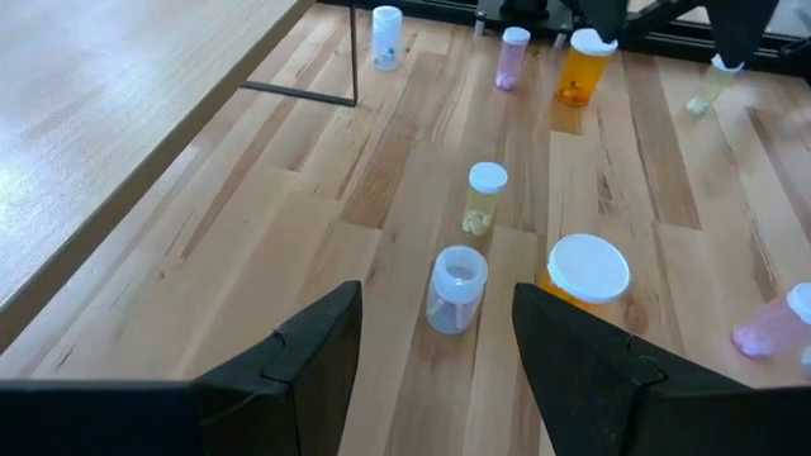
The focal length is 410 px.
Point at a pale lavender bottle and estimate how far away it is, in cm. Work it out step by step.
Position in the image: (516, 36)
Edge pixels: (502, 89), (518, 28)
Size in pixels = √((518 − 502)² + (89 − 28)²) = 63 px
Physical size ≈ 6.5 cm
Distance from the camera = focal length × physical size ÷ size in pixels = 410 × 6.5 ÷ 63 = 42.3 cm
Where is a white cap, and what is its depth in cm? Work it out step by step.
Position in the image: (587, 267)
Edge pixels: (553, 250), (626, 287)
Size in pixels = √((626 − 553)² + (287 − 250)²) = 82 px
Physical size ≈ 4.5 cm
Distance from the camera = focal length × physical size ÷ size in pixels = 410 × 4.5 ÷ 82 = 22.5 cm
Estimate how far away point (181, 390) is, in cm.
3.4
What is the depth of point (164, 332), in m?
0.272
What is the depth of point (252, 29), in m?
0.235
